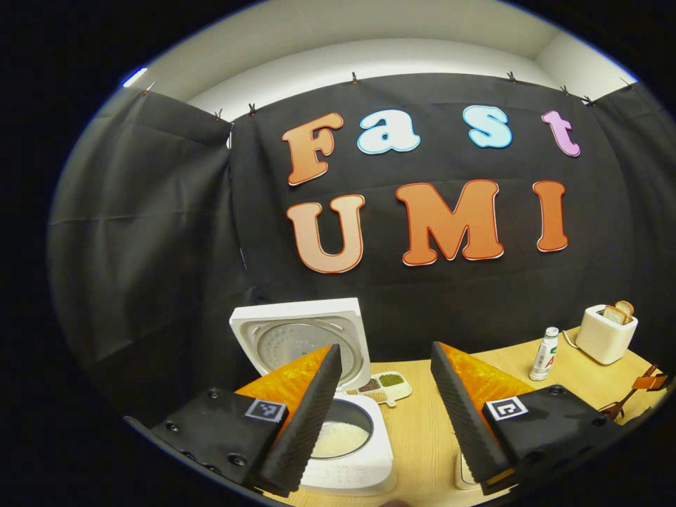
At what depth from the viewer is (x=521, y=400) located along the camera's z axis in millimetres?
48

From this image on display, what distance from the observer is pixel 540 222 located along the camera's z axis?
1.768ft

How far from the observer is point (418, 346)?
765mm

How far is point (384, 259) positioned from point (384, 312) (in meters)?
0.23

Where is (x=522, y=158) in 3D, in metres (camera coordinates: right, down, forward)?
(0.632, -0.398, 0.529)

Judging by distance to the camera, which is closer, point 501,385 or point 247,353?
point 501,385

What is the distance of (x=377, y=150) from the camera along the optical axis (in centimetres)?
74.0

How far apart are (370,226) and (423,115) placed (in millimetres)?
535

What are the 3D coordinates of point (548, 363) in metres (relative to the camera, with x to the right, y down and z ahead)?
(0.545, 0.349, 0.330)

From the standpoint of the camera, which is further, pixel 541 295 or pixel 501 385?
pixel 541 295

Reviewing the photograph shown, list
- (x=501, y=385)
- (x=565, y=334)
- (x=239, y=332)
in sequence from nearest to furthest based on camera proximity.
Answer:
(x=501, y=385) < (x=239, y=332) < (x=565, y=334)

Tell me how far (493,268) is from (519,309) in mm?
220

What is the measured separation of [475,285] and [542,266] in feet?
0.92

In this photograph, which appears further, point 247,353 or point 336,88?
point 336,88

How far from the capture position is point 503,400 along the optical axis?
5.3 centimetres

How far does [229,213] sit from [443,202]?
0.93m

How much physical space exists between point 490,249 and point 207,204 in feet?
3.70

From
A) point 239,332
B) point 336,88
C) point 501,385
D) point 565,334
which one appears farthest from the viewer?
point 336,88

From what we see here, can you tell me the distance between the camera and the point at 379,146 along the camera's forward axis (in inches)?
28.86

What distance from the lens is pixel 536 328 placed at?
56.9 centimetres

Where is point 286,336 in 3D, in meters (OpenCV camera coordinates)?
(-0.097, 0.164, 0.371)

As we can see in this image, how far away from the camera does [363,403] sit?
359 millimetres

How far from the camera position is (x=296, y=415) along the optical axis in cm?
7.0
